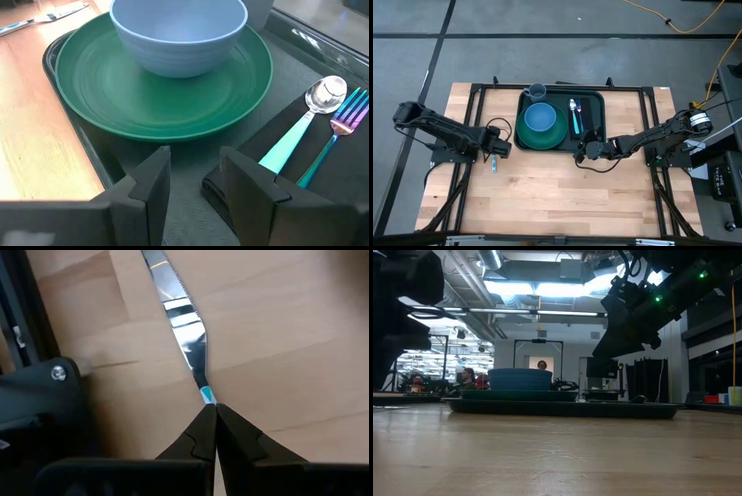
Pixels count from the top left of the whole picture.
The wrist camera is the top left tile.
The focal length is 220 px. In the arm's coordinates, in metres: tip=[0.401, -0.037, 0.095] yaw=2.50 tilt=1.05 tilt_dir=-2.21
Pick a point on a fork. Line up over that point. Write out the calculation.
Fork: pixel (341, 130)
Going straight down, the gripper lands at: (190, 218)
Error right in the picture ≈ 0.169 m
Error up in the picture ≈ 0.089 m
Picture right, in the arm's axes = (cos(yaw), sin(yaw)) = (cos(2.50), sin(2.50)) = (-0.801, 0.598)
Picture up, in the arm's axes = (-sin(yaw), cos(yaw)) = (-0.598, -0.801)
Move = error right · picture right + error up · picture up = 0.169 · (-0.801, 0.598) + 0.089 · (-0.598, -0.801) = (-0.189, 0.030) m
Target = tip + move = (0.401, -0.037) + (-0.189, 0.030) = (0.212, -0.007) m
Length of the move = √((-0.189)² + 0.030²) = 0.191 m
Lined up to begin with (within 0.02 m)? 0.191 ≥ 0.02, so no
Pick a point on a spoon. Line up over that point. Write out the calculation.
Spoon: pixel (300, 126)
Going straight down, the gripper lands at: (190, 218)
Error right in the picture ≈ 0.124 m
Error up in the picture ≈ 0.093 m
Picture right, in the arm's axes = (cos(yaw), sin(yaw)) = (cos(2.50), sin(2.50)) = (-0.801, 0.598)
Picture up, in the arm's axes = (-sin(yaw), cos(yaw)) = (-0.598, -0.801)
Move = error right · picture right + error up · picture up = 0.124 · (-0.801, 0.598) + 0.093 · (-0.598, -0.801) = (-0.155, 0.000) m
Target = tip + move = (0.401, -0.037) + (-0.155, 0.000) = (0.246, -0.037) m
Length of the move = √((-0.155)² + 0.000²) = 0.155 m
Lined up to begin with (within 0.02 m)? 0.155 ≥ 0.02, so no
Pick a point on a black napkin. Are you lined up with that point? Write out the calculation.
Black napkin: pixel (361, 171)
Going straight down, the gripper lands at: (190, 218)
Error right in the picture ≈ 0.169 m
Error up in the picture ≈ 0.043 m
Picture right, in the arm's axes = (cos(yaw), sin(yaw)) = (cos(2.50), sin(2.50)) = (-0.801, 0.598)
Picture up, in the arm's axes = (-sin(yaw), cos(yaw)) = (-0.598, -0.801)
Move = error right · picture right + error up · picture up = 0.169 · (-0.801, 0.598) + 0.043 · (-0.598, -0.801) = (-0.161, 0.067) m
Target = tip + move = (0.401, -0.037) + (-0.161, 0.067) = (0.240, 0.030) m
Length of the move = √((-0.161)² + 0.067²) = 0.174 m
Lined up (within 0.02 m)? 0.174 ≥ 0.02, so no
